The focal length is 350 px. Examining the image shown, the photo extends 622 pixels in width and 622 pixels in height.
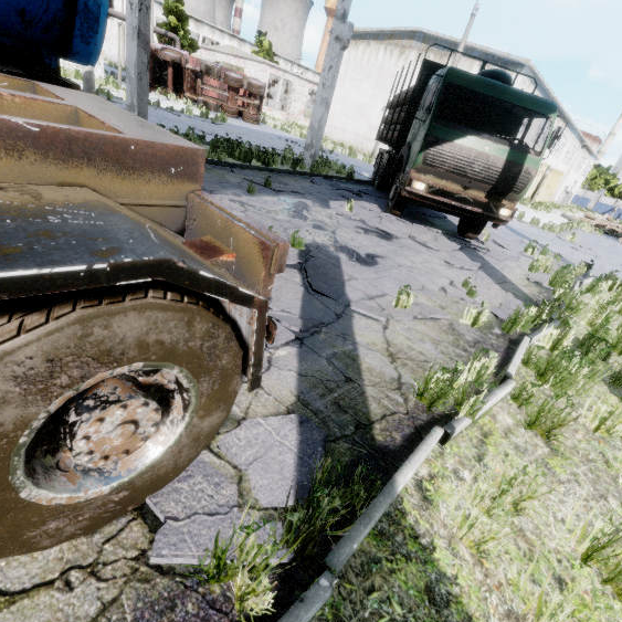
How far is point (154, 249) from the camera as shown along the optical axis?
1193 mm

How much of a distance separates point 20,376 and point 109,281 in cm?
39

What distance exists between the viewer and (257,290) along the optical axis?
1.62 metres

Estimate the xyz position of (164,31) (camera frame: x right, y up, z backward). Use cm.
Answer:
(-1719, 3266, -4316)

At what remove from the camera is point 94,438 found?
1.38 m

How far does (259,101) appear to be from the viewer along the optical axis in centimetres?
2733

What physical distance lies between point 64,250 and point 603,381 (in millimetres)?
5990

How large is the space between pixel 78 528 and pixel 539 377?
460 cm

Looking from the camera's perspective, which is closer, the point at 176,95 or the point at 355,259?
the point at 355,259

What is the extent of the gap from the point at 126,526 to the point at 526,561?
2.34 meters

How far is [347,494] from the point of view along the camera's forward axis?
6.92ft

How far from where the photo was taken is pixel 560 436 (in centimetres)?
333

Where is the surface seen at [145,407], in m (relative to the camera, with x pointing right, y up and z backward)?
(-0.70, -0.41, -1.50)

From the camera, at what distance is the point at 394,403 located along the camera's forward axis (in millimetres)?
3116

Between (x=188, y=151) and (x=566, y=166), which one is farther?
(x=566, y=166)

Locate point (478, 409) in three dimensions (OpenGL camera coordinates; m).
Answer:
(1.39, -0.82, -2.88)

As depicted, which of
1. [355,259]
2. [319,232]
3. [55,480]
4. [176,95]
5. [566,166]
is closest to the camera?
[55,480]

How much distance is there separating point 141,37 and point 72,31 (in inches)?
208

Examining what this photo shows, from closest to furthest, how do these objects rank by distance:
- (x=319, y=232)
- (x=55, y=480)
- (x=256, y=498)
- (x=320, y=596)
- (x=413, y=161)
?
(x=55, y=480), (x=320, y=596), (x=256, y=498), (x=319, y=232), (x=413, y=161)

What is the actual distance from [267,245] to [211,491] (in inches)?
56.4

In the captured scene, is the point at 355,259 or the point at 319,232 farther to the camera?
the point at 319,232

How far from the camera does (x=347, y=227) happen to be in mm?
8174

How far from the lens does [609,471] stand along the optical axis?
3073mm
